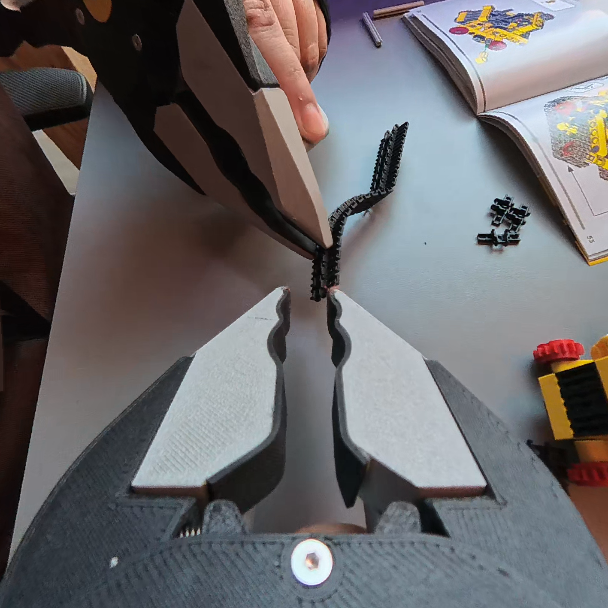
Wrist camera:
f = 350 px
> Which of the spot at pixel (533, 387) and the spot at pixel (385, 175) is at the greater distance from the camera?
the spot at pixel (385, 175)
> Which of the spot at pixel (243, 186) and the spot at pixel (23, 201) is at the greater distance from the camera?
the spot at pixel (23, 201)
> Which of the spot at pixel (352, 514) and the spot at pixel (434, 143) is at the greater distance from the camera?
the spot at pixel (434, 143)
